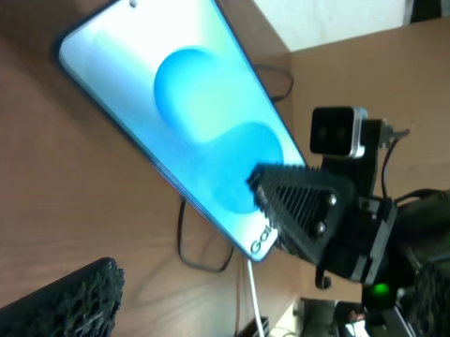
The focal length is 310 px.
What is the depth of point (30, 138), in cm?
24.7
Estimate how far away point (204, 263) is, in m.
0.479
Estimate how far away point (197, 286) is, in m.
0.457
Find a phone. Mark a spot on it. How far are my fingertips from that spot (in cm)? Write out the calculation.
Where the fingertips would meet: pixel (268, 276), depth ≈ 9.5 cm
Phone: pixel (153, 57), depth ≈ 12.7 cm
Forward = object depth − fingertip depth = 12.7 − 9.5 = 3.2 cm
Right of the fingertips ≈ -4.8 cm
Down from the fingertips ≈ -8.0 cm
Distance = √(forward² + right² + down²) = √(3.2² + (-4.8)² + (-8.0)²) = 9.9 cm
